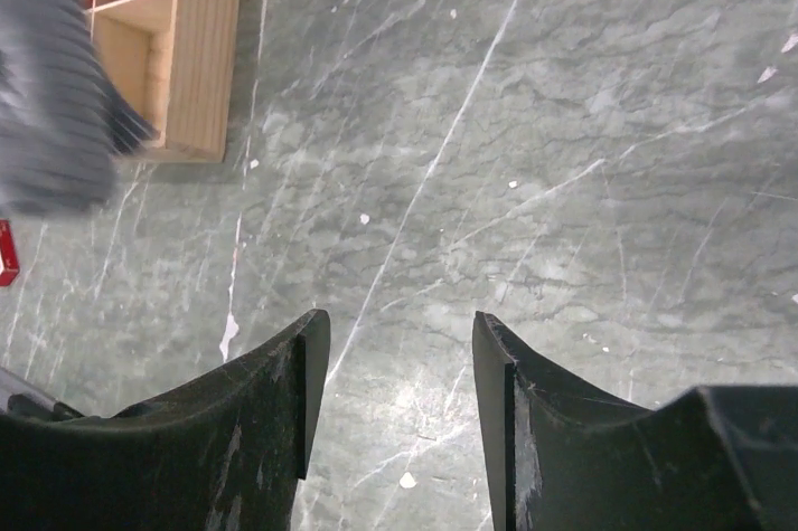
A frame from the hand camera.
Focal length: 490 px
Q: How far apart sideways are the gripper tips and the striped cloth at column 44, row 125, and in what direction, in centimetres? Use signs: + is right.
A: -14.4
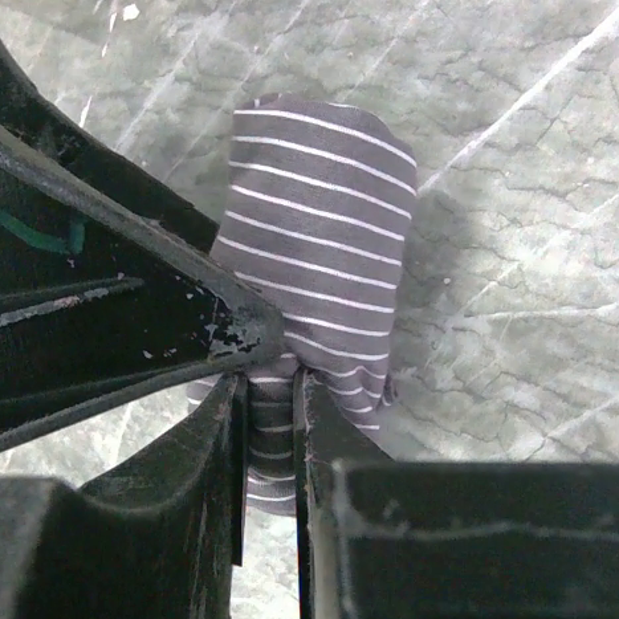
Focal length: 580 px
Q: How far apart sideways are the gripper tips and the striped cloth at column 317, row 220, and in what direction, in centimetres? Positive means right.
A: 0.9
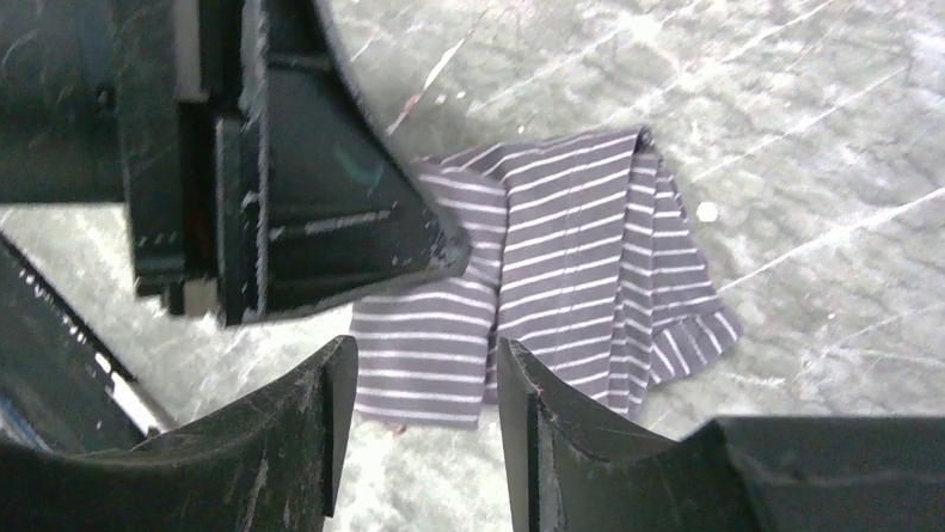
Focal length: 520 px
Q: How far apart sideways are the gripper tips and the grey striped underwear, and in what direction, in centimetres? Count right as positive.
A: 5.5
